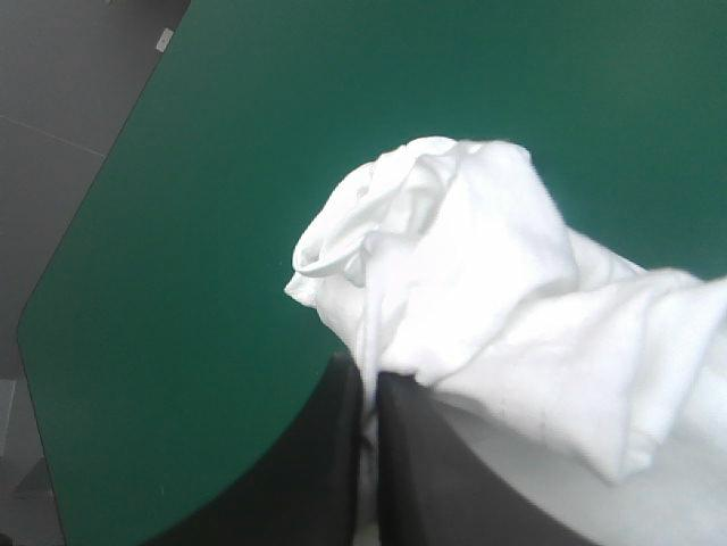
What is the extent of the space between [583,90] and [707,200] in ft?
0.273

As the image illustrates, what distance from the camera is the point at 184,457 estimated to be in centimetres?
39.7

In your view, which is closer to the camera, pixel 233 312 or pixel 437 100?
pixel 437 100

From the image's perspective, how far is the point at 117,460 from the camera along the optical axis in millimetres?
453

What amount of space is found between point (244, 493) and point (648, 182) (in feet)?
0.760

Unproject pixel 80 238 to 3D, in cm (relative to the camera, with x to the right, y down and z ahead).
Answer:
(-30.8, -0.9, 61.8)

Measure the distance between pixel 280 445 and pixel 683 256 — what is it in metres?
0.205

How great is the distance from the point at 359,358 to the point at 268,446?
0.859 feet

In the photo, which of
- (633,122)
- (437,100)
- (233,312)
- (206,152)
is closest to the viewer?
(633,122)

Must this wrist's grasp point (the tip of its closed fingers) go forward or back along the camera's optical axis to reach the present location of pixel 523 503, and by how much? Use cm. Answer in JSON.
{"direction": "back", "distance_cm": 5.3}

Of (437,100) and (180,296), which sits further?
(180,296)

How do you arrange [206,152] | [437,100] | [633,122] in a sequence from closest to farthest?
[633,122] < [437,100] < [206,152]

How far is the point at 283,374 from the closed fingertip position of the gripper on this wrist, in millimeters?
245

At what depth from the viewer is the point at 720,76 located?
24.0cm

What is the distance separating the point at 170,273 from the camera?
1.567ft

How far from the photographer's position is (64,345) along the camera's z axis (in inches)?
22.51

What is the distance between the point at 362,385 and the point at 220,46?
49.6 cm

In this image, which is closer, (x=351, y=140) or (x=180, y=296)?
(x=351, y=140)

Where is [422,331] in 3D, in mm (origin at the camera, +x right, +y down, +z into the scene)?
(12, 18, 117)

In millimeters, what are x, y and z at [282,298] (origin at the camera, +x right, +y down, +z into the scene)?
(-54, 35, 378)

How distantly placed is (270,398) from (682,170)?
26.1 cm

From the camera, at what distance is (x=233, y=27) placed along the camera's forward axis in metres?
0.527

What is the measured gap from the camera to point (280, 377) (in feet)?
1.176

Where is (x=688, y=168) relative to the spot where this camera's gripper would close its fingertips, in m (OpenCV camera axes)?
(0.135, -0.065, 0.115)

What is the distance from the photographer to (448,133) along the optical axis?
1.072 feet

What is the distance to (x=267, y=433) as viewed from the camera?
1.156ft

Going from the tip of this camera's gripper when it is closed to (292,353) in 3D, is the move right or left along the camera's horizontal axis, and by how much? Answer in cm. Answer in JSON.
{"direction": "left", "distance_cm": 4.6}
